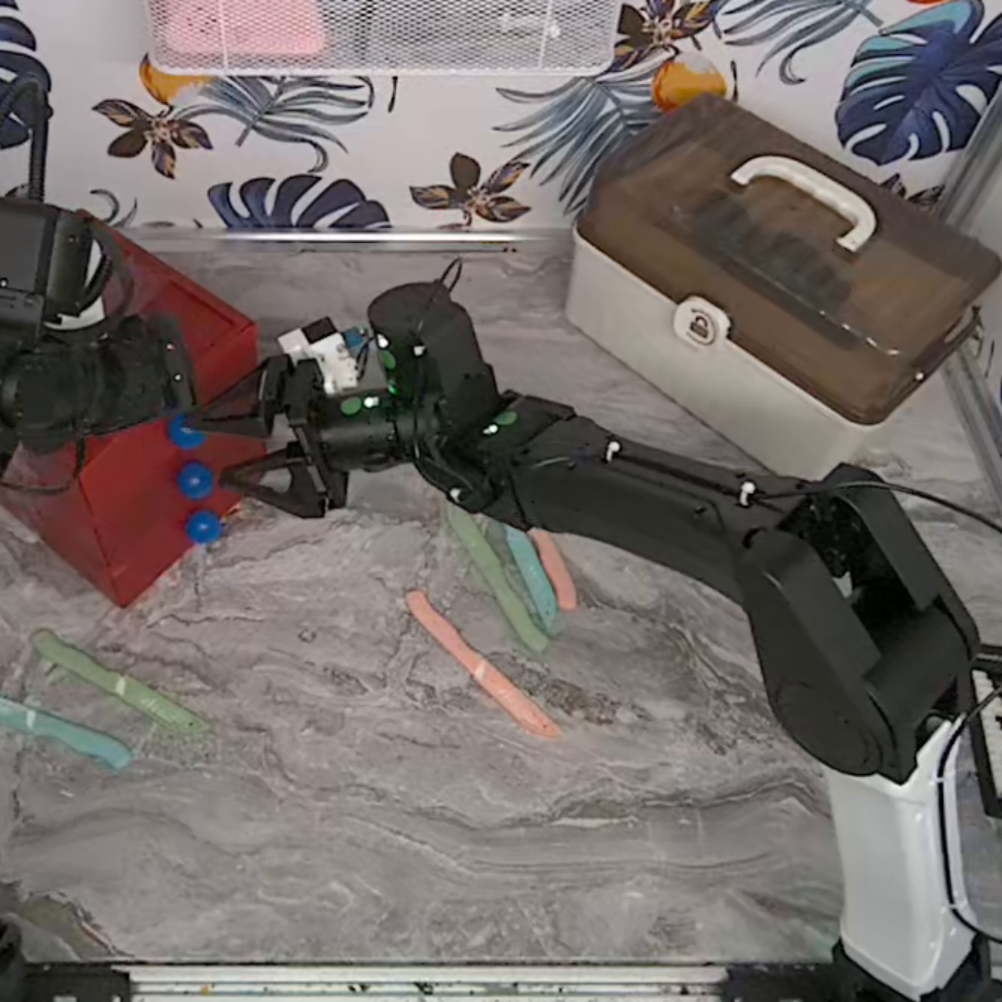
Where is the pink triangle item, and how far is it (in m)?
(254, 11), 0.894 m
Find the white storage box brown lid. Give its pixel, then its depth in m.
(722, 237), 0.946 m
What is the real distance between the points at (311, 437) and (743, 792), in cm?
44.6
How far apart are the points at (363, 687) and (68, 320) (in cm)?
43.6
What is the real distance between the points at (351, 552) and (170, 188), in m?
0.471
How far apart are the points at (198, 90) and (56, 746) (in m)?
0.636
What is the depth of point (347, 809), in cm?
86.1
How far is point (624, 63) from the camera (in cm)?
110.5
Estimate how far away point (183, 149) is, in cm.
119.9
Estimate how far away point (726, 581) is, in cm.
57.4
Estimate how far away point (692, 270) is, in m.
0.988
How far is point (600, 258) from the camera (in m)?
1.050
